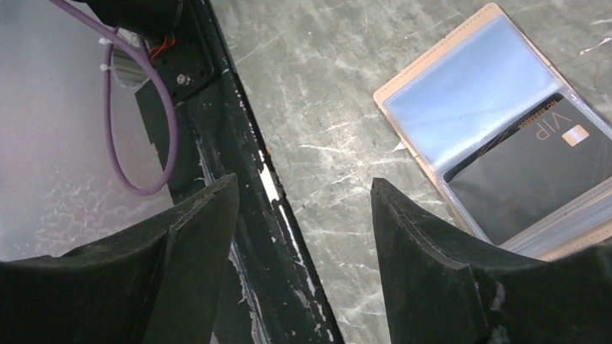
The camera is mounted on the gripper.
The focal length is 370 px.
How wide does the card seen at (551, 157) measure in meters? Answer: Roughly 0.054 m.
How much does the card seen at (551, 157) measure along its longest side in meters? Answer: Roughly 0.085 m.
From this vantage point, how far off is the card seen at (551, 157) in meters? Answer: Roughly 0.212 m.
